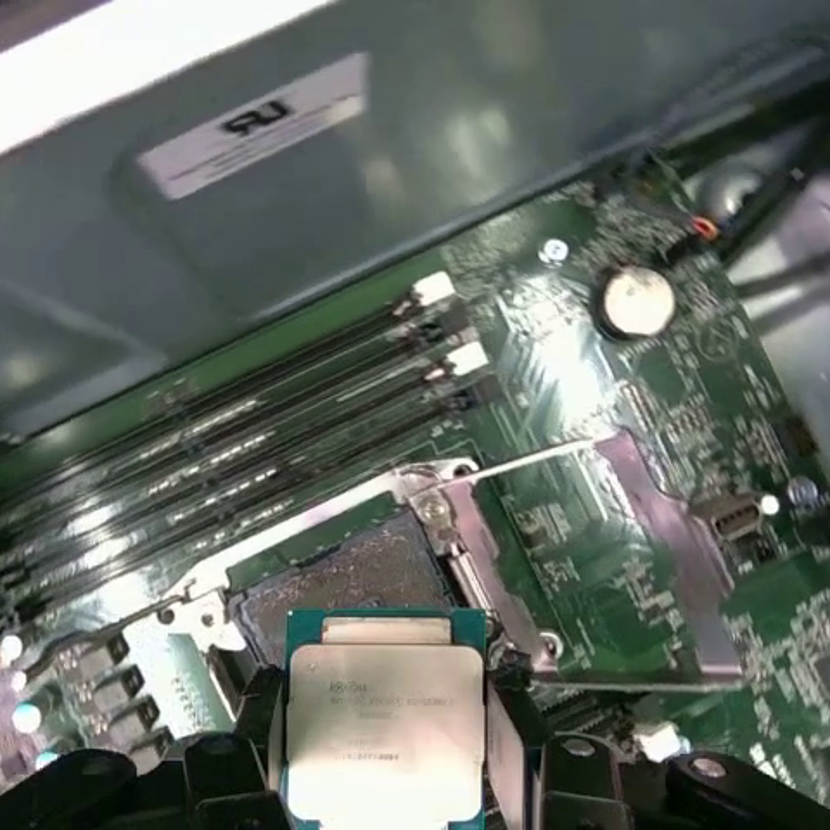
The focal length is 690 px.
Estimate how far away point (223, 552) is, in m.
0.197
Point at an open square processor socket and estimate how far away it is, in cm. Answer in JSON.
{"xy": [348, 580], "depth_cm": 19.4}
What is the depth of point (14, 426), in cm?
19.3
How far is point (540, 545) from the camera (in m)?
0.199
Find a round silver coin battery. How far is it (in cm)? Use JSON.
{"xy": [637, 298], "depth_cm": 19.4}
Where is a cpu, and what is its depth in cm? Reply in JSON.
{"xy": [383, 708], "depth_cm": 15.1}
